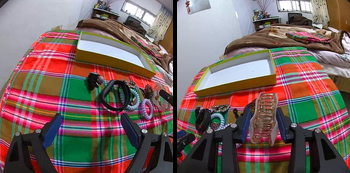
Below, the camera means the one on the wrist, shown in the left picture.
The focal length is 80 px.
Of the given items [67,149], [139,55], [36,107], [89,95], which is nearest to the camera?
[67,149]

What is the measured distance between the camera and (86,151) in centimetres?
9.2

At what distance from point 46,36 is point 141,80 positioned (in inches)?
14.93

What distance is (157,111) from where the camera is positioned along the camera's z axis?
16.0cm

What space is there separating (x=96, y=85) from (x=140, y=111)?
0.117 meters

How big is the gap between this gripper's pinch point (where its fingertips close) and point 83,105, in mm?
18

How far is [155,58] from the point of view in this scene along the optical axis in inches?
20.22

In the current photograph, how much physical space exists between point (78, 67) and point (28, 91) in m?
0.120

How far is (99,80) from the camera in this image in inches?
6.50

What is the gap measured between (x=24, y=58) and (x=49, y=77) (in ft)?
0.381

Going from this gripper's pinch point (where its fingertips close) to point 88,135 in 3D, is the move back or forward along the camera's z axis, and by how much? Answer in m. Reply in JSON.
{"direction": "back", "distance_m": 0.021}

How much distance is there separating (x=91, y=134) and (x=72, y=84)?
0.316ft

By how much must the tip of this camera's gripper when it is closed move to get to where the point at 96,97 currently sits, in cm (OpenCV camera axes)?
(1.1, -2.1, 2.3)

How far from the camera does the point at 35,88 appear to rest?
0.134 metres

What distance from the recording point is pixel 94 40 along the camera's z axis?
0.918 ft

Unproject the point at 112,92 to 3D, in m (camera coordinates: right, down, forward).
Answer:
(0.055, 0.011, 0.165)

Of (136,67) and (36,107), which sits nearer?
(36,107)

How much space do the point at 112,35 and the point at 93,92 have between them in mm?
471

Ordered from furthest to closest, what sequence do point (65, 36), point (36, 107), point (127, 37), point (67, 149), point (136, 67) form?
point (127, 37) → point (65, 36) → point (136, 67) → point (36, 107) → point (67, 149)

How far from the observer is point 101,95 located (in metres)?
0.139

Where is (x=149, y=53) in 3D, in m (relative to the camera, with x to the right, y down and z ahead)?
(0.561, -0.313, 0.526)

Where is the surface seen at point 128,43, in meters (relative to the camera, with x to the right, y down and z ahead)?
(0.286, -0.304, 0.456)

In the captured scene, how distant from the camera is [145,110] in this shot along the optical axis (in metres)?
0.138

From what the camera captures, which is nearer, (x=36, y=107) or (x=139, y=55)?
(x=36, y=107)

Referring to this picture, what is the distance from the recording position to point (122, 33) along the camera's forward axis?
1.832 ft

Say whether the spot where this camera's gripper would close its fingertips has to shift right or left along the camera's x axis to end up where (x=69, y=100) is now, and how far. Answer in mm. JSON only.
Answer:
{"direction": "left", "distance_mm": 36}

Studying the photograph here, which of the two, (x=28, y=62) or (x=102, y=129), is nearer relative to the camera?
(x=102, y=129)
